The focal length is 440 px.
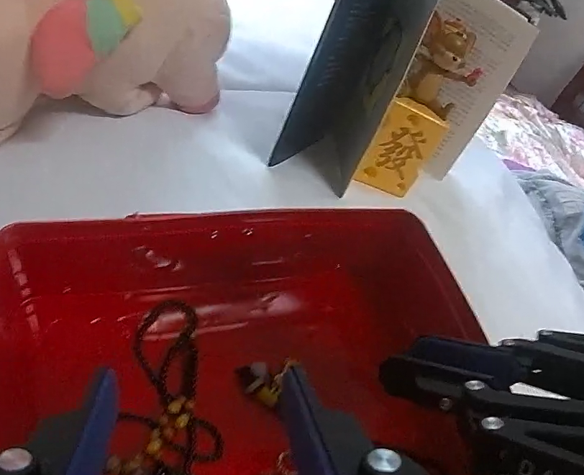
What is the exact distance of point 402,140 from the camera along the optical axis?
0.384m

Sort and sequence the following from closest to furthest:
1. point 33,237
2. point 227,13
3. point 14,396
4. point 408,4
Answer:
point 14,396
point 33,237
point 408,4
point 227,13

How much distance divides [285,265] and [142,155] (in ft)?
0.479

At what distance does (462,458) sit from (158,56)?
0.349m

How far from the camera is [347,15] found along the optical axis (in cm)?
29.0

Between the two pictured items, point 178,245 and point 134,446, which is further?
point 178,245

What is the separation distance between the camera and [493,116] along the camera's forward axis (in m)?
1.781

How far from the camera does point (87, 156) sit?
305 millimetres

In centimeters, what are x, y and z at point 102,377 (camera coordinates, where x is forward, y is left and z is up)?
(10.3, 4.8, -3.6)

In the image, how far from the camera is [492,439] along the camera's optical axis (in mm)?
114

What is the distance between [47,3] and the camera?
22.5cm

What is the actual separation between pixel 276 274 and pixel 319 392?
0.081 m

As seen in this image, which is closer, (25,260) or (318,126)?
(25,260)

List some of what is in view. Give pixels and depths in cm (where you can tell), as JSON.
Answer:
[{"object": "dark cord", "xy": [189, 378]}, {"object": "red tray", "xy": [197, 245], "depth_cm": 23.5}, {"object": "pink plush unicorn", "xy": [45, 42], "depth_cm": 22.2}]

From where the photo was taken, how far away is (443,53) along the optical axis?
0.340 meters

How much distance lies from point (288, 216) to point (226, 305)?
68 millimetres

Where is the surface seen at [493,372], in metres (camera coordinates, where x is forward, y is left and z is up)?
(0.173, -0.090, -0.055)

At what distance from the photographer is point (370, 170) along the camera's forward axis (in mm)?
406
